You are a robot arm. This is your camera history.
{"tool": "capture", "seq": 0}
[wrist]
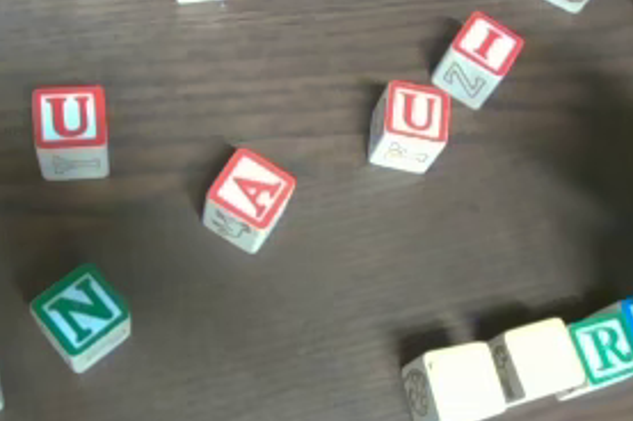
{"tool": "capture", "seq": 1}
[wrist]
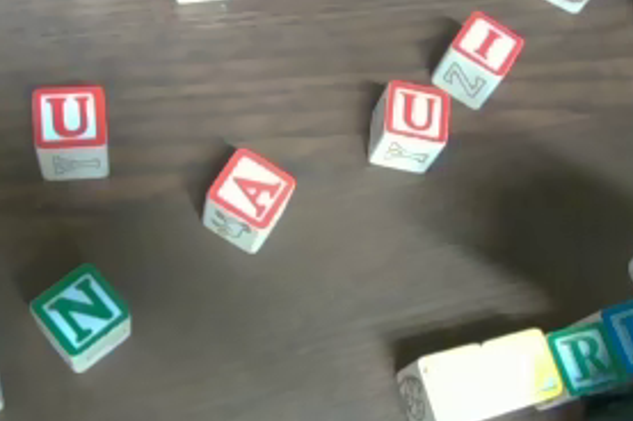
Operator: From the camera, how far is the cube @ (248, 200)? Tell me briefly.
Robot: I'd estimate 12.4 inches.
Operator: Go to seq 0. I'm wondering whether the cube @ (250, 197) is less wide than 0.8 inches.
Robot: no
